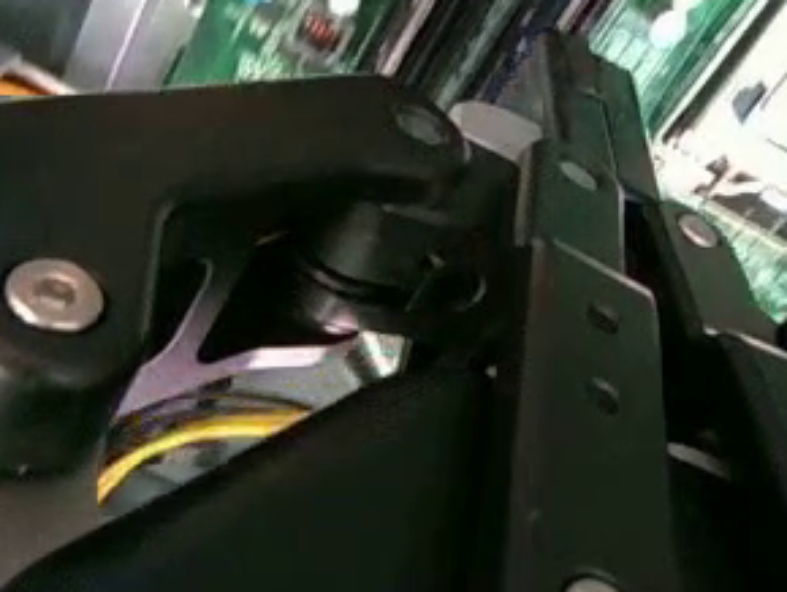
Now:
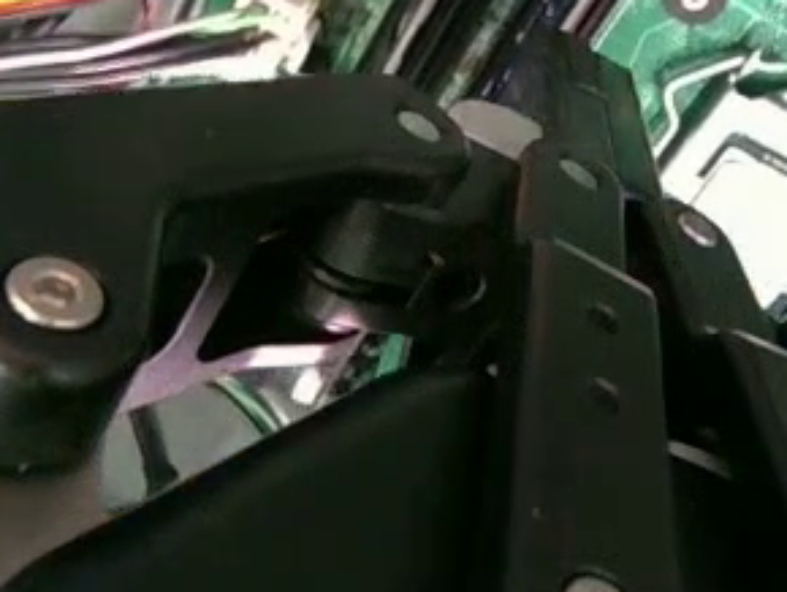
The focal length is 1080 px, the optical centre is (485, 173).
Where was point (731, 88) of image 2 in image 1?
out of view
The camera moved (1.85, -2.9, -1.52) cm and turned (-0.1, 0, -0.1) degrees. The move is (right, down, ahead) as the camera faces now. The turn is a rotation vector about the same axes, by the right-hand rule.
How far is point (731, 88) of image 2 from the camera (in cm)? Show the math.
Same point in image 1: out of view, so can't triangulate
Depth ≈ 20.7 cm
